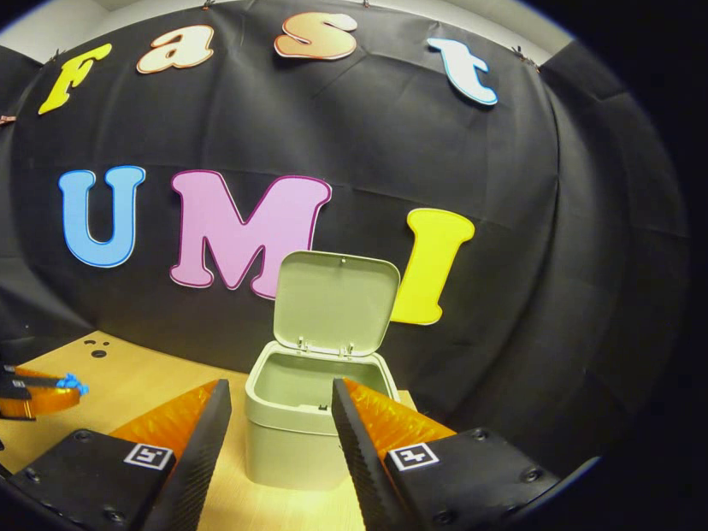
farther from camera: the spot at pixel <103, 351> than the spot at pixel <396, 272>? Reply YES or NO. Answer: YES
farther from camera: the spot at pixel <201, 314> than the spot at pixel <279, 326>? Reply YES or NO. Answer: YES
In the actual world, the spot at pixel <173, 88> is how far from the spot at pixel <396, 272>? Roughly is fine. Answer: 65 cm
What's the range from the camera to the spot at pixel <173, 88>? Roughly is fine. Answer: 39 cm
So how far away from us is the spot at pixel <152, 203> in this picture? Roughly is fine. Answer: 47 cm
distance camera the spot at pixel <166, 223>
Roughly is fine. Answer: 49 cm
